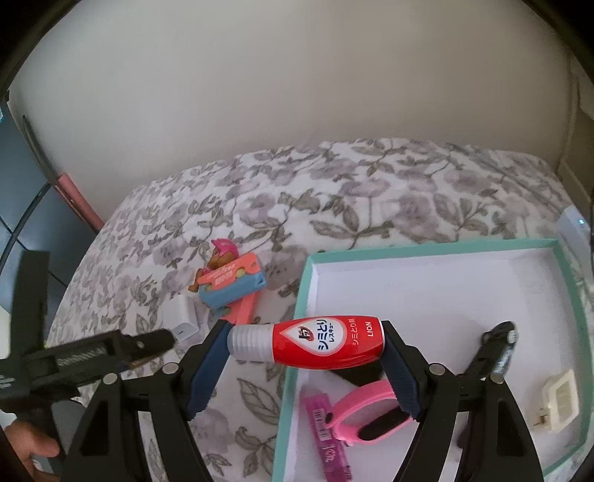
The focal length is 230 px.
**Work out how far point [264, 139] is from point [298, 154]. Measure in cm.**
12.6 cm

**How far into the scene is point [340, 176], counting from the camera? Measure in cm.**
31.8 cm

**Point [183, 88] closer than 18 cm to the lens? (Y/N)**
N

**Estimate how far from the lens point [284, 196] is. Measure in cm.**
32.7 cm

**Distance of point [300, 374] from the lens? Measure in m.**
0.170 m

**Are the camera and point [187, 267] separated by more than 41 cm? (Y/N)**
N

